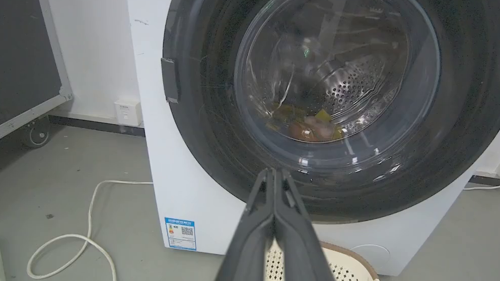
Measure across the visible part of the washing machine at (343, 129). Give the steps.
Physical span ~ 56.2 cm
Edges: (145, 129), (499, 129)
Span in pixels = 499 - 145 = 354 px
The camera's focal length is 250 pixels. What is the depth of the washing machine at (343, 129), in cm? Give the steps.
Distance = focal length * physical span / span in pixels = 250 * 56.2 / 354 = 39.7 cm
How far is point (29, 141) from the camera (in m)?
0.916
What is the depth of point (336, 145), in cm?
46.9
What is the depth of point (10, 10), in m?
0.692
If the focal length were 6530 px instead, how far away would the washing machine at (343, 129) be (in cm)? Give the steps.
Distance = focal length * physical span / span in pixels = 6530 * 56.2 / 354 = 1036.7 cm
